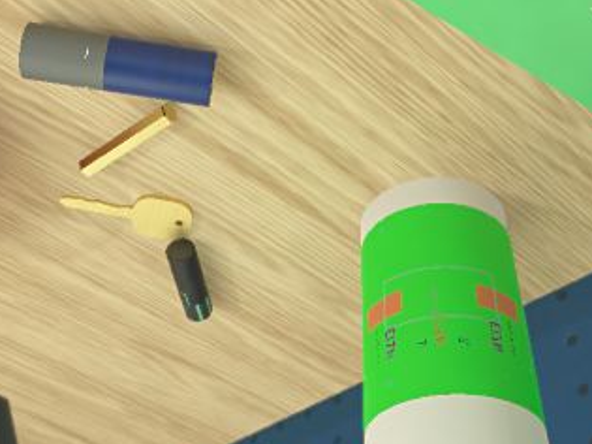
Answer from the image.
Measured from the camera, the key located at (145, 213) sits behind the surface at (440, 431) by 97 mm.
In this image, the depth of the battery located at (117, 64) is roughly 284 mm.
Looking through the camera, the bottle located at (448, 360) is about 288 mm away.
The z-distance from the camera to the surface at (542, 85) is 308 mm.
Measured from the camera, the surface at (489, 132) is 326 mm away.
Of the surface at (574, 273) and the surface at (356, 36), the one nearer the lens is the surface at (356, 36).
